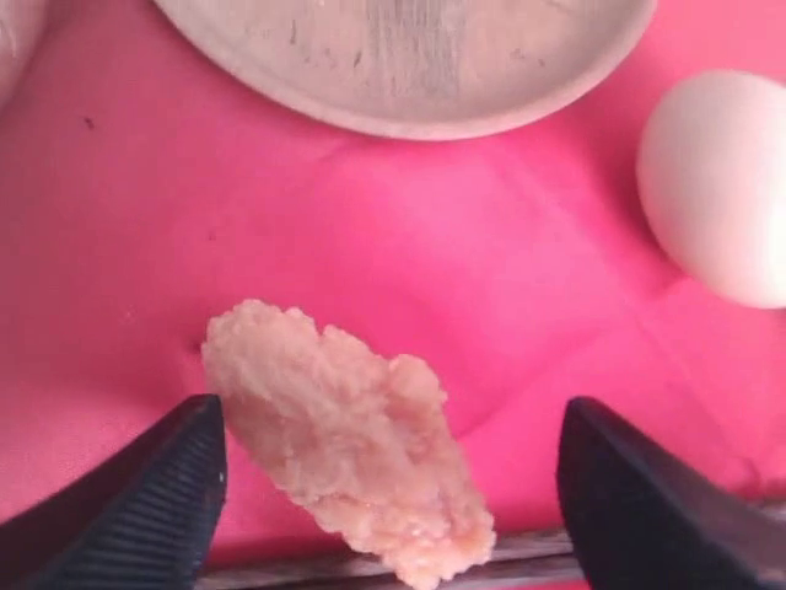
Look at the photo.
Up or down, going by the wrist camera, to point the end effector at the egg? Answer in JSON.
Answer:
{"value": "up"}
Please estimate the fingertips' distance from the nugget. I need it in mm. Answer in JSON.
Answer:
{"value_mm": 15}
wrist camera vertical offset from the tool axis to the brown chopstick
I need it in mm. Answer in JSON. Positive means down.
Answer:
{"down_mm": 31}
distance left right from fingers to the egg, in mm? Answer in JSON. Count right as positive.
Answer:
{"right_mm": 71}
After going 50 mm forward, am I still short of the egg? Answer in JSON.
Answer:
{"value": false}
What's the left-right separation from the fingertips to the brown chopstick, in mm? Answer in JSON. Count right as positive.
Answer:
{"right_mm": -25}
